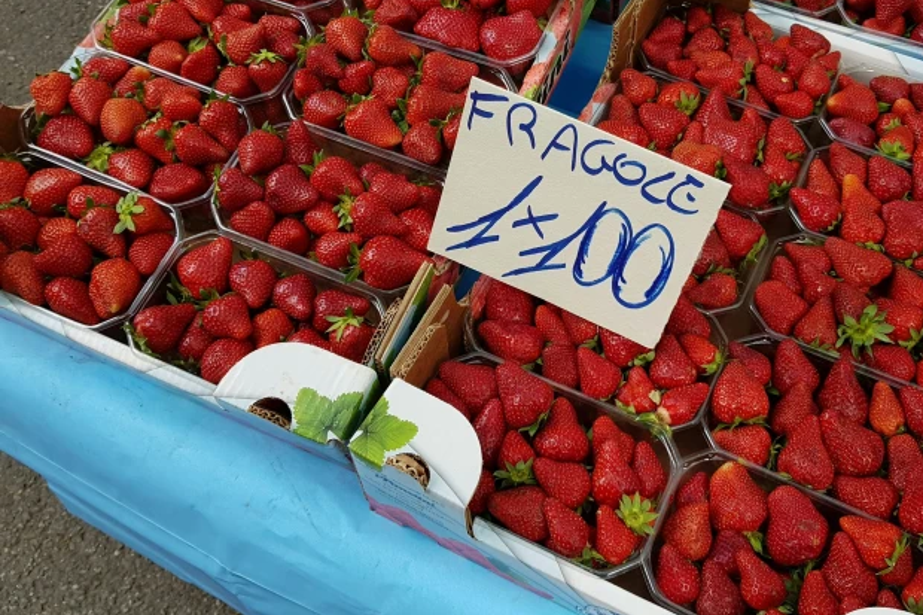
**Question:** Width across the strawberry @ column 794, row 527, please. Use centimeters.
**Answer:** The strawberry @ column 794, row 527: about 3.6 cm.

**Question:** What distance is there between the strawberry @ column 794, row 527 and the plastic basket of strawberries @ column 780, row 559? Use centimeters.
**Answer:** Roughly 2.2 cm in a straight line.

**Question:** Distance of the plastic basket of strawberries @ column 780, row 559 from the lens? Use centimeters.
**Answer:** It's about 73.9 cm away.

